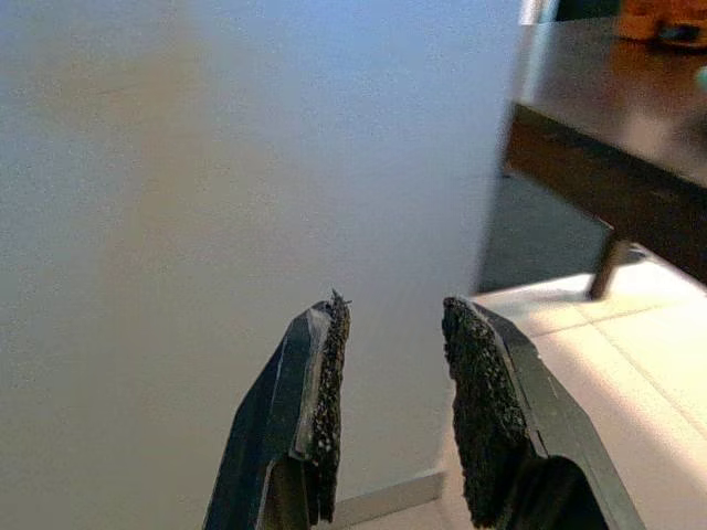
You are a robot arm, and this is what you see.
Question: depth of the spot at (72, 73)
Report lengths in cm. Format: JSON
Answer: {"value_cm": 27.9}

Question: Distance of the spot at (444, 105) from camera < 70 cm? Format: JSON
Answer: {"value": true}

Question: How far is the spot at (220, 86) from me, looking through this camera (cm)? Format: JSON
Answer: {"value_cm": 30.8}

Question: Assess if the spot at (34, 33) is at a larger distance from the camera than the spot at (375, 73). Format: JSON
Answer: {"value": false}

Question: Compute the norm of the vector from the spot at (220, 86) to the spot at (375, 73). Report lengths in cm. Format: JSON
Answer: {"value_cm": 11.3}

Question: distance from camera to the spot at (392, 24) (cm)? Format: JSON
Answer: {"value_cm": 32.0}

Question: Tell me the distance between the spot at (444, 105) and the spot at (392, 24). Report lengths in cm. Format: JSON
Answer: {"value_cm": 7.7}

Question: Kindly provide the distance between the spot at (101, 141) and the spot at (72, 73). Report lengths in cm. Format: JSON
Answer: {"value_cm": 4.4}

